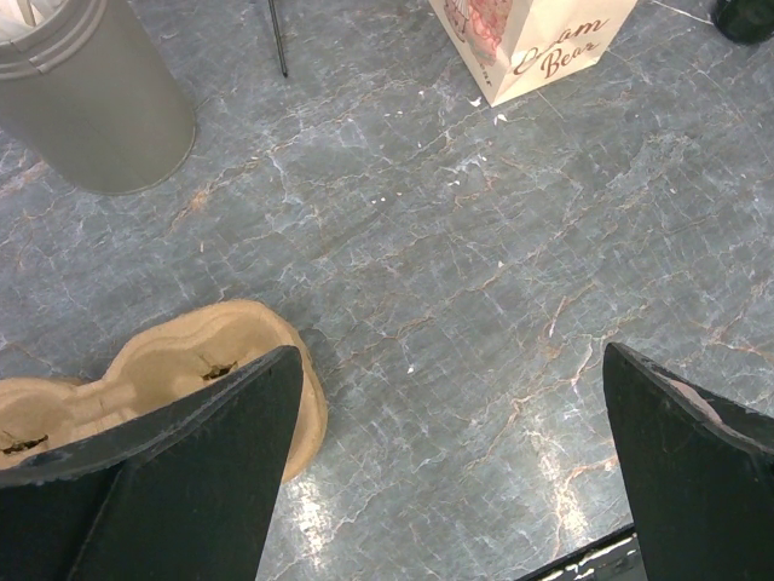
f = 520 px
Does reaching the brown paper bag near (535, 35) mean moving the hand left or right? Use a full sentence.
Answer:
The brown paper bag near (535, 35) lies to the gripper's right.
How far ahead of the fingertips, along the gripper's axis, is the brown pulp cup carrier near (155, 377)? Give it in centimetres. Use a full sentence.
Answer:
Moving straight along its axis, the tool tip reaches the level of the brown pulp cup carrier near (155, 377) after 7.1 centimetres.
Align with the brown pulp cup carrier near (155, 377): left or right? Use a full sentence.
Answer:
For alignment with the brown pulp cup carrier near (155, 377), the direction of travel is left.
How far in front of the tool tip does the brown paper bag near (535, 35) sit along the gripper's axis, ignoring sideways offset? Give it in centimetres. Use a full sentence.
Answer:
Depth-wise, along the approach, the brown paper bag near (535, 35) lies in front of the fingers by 29.3 centimetres.
